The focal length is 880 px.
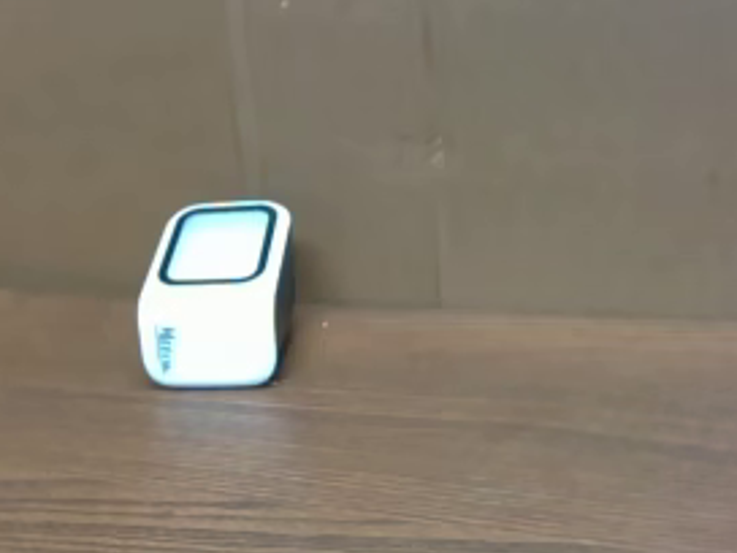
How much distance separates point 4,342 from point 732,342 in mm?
514

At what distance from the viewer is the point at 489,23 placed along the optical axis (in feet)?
1.89

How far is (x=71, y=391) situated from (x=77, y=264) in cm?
21.8

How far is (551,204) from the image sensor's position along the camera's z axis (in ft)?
1.99

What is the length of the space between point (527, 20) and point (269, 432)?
0.30 m

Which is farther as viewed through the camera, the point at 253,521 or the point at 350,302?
the point at 350,302

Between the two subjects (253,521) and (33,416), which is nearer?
(253,521)

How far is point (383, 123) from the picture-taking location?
0.62 meters

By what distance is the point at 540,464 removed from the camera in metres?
0.45

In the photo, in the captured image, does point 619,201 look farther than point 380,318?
No

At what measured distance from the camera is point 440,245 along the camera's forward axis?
2.106 feet

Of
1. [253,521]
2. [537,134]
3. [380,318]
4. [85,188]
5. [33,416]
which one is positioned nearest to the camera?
[253,521]

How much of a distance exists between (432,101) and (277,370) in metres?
0.21

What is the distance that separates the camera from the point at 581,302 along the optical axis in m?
0.62

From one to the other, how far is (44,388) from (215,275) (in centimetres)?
14.3

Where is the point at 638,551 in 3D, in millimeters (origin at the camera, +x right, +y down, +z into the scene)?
(117, 121, 385)

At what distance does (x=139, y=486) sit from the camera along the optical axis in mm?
457

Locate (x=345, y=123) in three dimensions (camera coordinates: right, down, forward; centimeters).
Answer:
(-1.7, -10.6, 63.0)

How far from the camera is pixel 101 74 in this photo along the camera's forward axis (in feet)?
2.23

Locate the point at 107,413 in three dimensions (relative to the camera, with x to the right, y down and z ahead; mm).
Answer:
(-164, 86, 536)

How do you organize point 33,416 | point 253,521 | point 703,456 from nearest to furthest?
point 253,521 < point 703,456 < point 33,416

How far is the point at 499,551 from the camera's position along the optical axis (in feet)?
1.28
